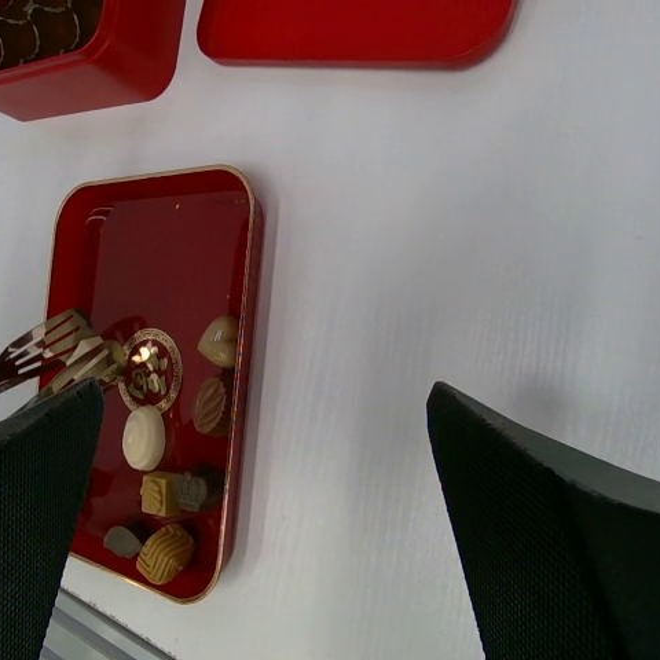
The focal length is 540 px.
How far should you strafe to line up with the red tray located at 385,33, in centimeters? Right 5.8 cm.
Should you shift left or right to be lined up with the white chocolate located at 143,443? Left.
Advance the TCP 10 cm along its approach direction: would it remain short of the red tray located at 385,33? Yes.
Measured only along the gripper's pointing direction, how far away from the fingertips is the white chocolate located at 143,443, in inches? 2.7 in.
